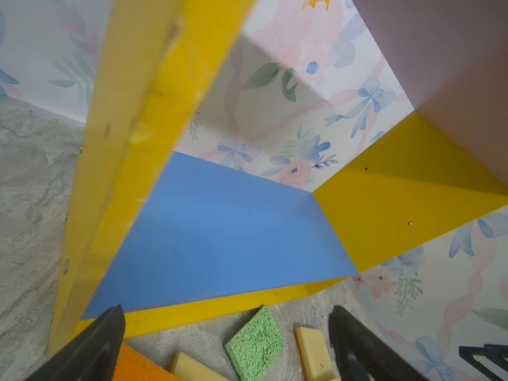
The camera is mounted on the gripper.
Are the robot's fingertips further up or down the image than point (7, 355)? Up.
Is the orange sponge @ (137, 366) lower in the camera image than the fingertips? Yes.
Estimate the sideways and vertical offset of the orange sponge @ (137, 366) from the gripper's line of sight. 99 mm left, 183 mm down.
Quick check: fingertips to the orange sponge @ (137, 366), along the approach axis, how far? Around 76 mm.
